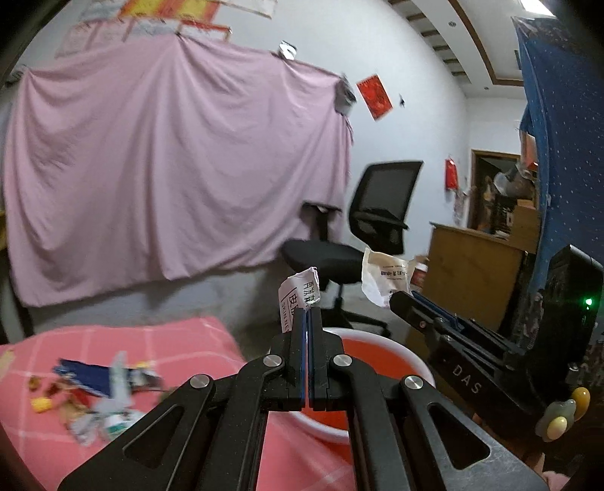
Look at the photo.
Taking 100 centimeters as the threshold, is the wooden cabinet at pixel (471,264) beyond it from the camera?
no
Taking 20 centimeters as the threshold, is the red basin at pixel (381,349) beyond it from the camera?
yes
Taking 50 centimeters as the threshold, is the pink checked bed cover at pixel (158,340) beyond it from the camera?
no
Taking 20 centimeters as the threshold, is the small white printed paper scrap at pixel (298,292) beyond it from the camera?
no
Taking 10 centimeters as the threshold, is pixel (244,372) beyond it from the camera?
no
